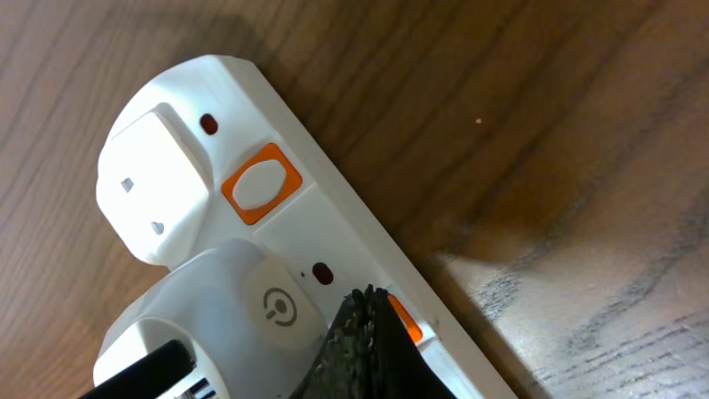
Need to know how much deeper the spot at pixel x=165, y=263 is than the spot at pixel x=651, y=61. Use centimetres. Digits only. 3.8
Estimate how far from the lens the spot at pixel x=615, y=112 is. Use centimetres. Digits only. 8.6
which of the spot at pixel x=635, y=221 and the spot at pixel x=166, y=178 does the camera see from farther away spot at pixel x=166, y=178
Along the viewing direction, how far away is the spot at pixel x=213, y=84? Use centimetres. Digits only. 10.4
